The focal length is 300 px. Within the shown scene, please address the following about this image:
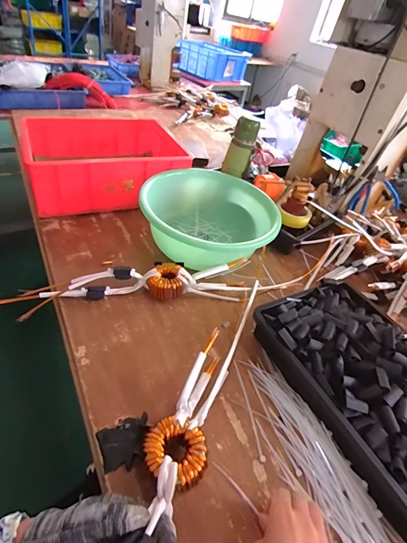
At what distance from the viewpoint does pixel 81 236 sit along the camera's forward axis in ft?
2.149

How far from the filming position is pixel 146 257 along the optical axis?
2.225 feet

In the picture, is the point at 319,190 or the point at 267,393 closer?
the point at 267,393

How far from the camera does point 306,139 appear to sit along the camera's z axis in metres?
0.912

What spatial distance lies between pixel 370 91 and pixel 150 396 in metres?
0.817

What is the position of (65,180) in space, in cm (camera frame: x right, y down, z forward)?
(-31.0, -20.3, 64.2)

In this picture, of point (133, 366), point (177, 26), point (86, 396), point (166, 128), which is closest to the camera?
point (86, 396)

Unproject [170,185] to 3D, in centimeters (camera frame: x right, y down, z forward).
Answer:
(-8.5, -21.7, 74.0)

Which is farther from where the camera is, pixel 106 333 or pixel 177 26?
pixel 177 26

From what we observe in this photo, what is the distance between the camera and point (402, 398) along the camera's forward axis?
46.2cm

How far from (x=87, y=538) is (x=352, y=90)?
0.963 meters

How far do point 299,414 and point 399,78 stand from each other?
2.355 ft

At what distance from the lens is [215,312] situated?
0.603 m

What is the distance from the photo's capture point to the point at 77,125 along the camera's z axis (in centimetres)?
78.6

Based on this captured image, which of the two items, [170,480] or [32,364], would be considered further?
[32,364]

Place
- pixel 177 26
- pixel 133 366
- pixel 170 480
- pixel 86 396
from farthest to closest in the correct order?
pixel 177 26 > pixel 133 366 > pixel 86 396 > pixel 170 480

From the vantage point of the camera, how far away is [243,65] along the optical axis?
7.038ft

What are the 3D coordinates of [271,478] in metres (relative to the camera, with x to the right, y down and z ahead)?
(0.084, 0.261, 0.427)

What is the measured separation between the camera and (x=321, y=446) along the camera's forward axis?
45.5cm

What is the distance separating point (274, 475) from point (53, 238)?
1.903 ft

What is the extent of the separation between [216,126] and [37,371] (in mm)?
1336

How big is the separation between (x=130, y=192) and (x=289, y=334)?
496 mm

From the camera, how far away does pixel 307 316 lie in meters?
0.540
